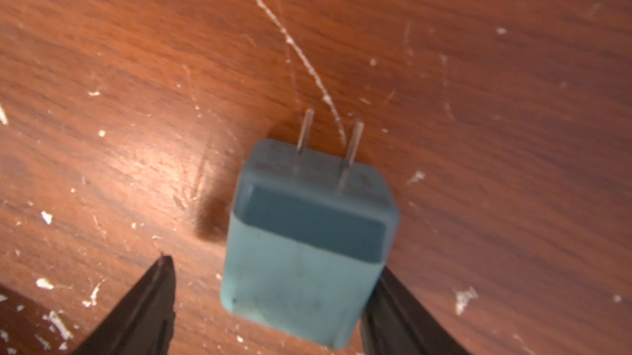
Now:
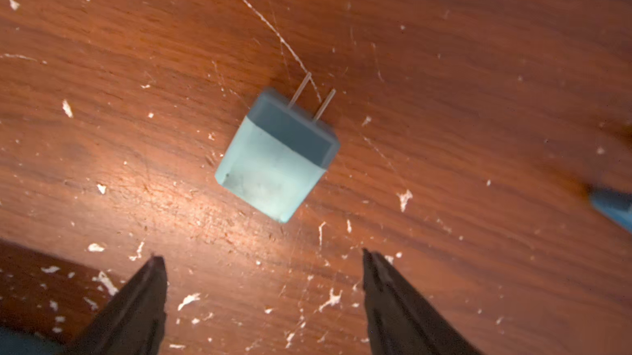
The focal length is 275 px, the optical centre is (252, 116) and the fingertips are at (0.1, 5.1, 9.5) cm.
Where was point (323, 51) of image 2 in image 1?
[355, 62]
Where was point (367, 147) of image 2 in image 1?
[414, 216]
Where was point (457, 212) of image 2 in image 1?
[551, 331]
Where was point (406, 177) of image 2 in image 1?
[474, 269]
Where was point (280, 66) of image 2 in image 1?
[284, 80]
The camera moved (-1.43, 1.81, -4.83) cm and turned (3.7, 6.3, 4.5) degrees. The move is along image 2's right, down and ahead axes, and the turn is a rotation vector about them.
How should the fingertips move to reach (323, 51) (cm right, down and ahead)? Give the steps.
Match in image 1: (355, 62)
Lens distortion: small
With the camera's turn undone = (355, 62) rotated by (-3.7, -6.3, -4.5) degrees = (317, 75)
Shift in y = 75 - 51 = 24 px
Pixels from centre = 75 - 116 = -41 px
Depth = (focal length × move down - pixels from centre × move ahead) / shift = (275 × 1.81 - (-41) × (-4.83)) / 24 = (497.75 - 198.03) / 24 = 299.72 / 24 = 12.5 cm
Right of the camera ≈ 3.2 cm
Down from the camera ≈ -2.8 cm
Offset = (right, down, depth) - fingertips = (3.2, -2.8, 12.5) - (0.1, 5.1, 9.5) = (3.1, -7.9, 3.0) cm
Between the fingers? no
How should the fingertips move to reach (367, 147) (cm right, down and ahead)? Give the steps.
Match in image 1: (414, 216)
Lens distortion: small
With the camera's turn undone = (414, 216) rotated by (-3.7, -6.3, -4.5) degrees = (386, 219)
Shift in y = 219 - 147 = 72 px
Pixels from centre = 219 - 116 = 103 px
Depth = (focal length × move down - pixels from centre × move ahead) / shift = (275 × 1.81 - 103 × (-4.83)) / 72 = (497.75 - (-497.49)) / 72 = 995.24 / 72 = 13.8 cm
Right of the camera ≈ 5.8 cm
Down from the camera ≈ 1.4 cm
Offset = (right, down, depth) - fingertips = (5.8, 1.4, 13.8) - (0.1, 5.1, 9.5) = (5.7, -3.7, 4.3) cm
Between the fingers? no
